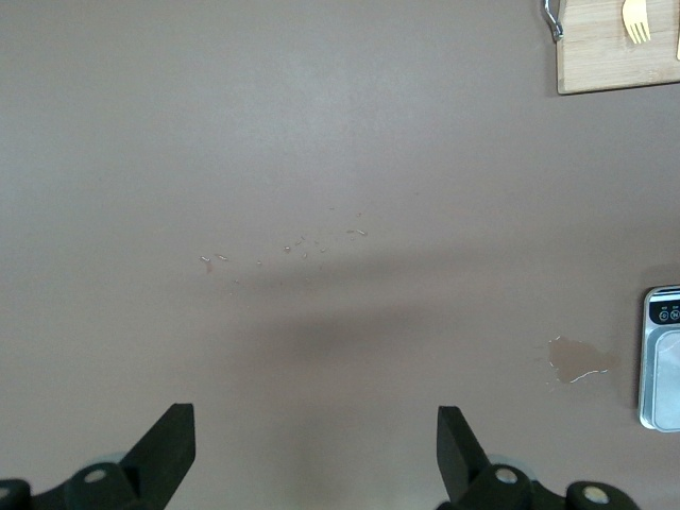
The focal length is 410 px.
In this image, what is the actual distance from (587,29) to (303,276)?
44.3cm

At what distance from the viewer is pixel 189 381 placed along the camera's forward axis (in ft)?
1.859

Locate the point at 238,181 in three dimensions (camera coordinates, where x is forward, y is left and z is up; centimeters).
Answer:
(50.9, 13.0, 9.7)

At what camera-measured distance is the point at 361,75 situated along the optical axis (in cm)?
48.5

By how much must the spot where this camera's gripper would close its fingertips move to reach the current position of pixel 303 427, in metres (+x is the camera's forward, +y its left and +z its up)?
(0.418, 0.046, -0.176)

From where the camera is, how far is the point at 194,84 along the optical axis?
48.5 centimetres

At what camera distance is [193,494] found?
0.605m

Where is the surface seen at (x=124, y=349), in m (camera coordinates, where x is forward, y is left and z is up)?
(0.556, 0.297, -0.121)

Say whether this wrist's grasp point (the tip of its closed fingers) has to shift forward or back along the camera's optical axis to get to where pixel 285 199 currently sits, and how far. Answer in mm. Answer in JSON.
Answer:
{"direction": "forward", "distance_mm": 350}

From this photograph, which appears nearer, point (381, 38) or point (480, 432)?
point (381, 38)

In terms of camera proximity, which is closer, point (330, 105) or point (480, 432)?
point (330, 105)

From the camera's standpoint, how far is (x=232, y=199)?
1.687ft

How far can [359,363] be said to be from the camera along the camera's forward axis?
1.846ft

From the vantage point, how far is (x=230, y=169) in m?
0.506

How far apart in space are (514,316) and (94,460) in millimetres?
631

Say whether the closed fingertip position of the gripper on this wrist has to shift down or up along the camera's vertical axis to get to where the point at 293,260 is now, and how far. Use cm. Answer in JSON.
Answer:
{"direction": "up", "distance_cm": 6.1}

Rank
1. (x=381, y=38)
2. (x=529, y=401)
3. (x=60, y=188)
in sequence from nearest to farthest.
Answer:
(x=381, y=38) → (x=60, y=188) → (x=529, y=401)

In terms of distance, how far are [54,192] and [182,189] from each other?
6.32 inches

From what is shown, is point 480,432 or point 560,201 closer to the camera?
point 560,201

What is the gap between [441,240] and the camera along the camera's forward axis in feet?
1.730

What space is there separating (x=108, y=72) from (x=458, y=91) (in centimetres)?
41.4

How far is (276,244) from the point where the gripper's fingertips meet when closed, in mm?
379

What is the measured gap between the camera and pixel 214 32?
47.3cm

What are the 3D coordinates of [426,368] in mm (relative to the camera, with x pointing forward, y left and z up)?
(564, -114, -149)

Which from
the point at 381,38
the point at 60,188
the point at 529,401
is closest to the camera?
the point at 381,38

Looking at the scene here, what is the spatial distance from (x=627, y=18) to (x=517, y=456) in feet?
1.896

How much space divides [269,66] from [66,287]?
0.386m
